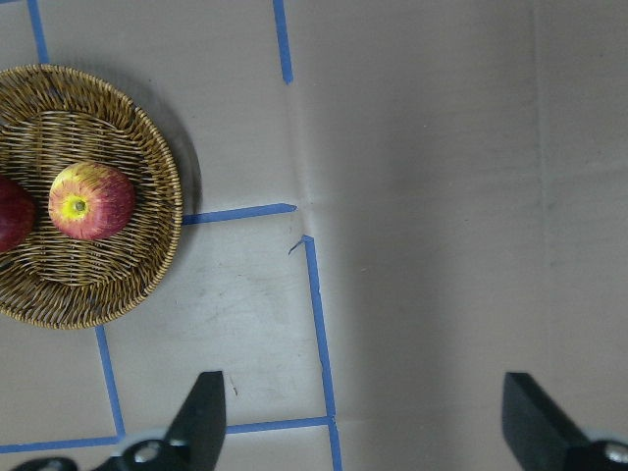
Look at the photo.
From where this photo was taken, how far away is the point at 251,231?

The camera is 0.458 m from the point at 251,231.

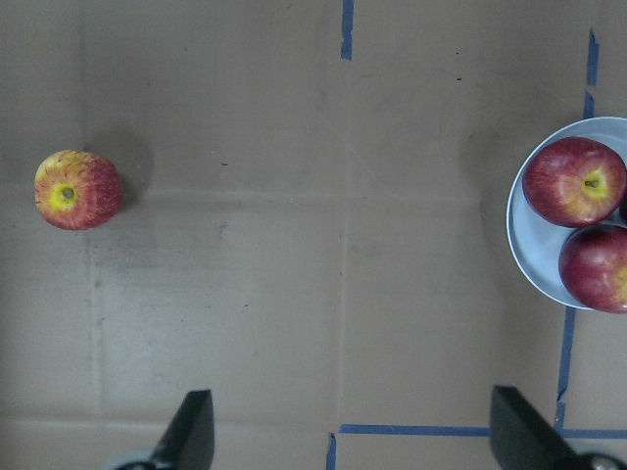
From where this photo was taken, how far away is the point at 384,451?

The camera is 0.473 m from the point at 384,451.

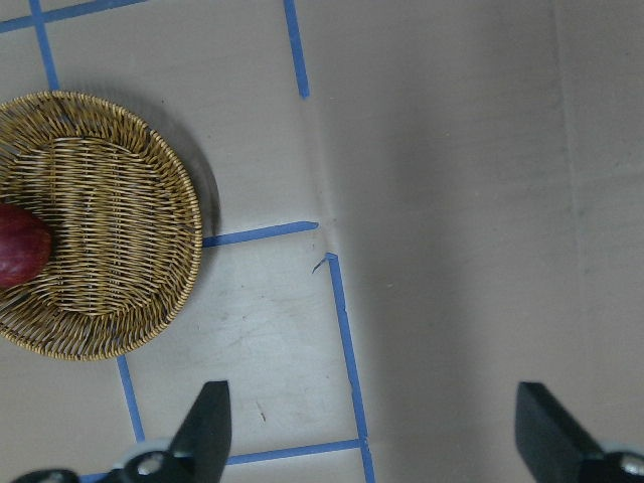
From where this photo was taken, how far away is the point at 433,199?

The camera is 0.446 m from the point at 433,199.

